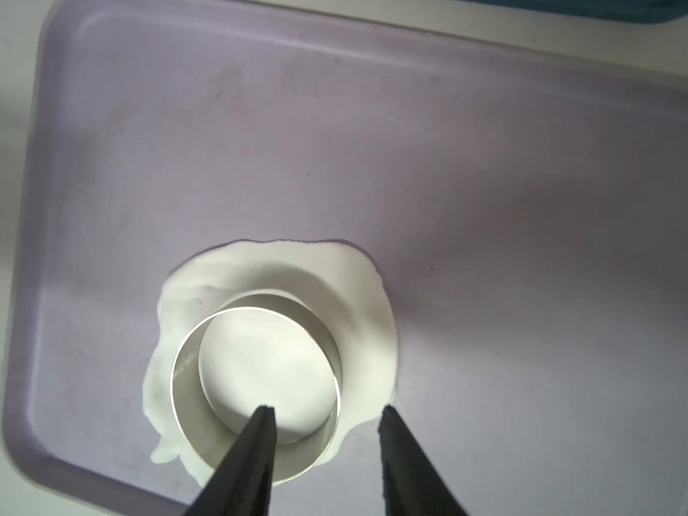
the lilac tray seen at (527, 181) offset from fingertips: 4 inches right, then 2 inches up, then 3 inches forward
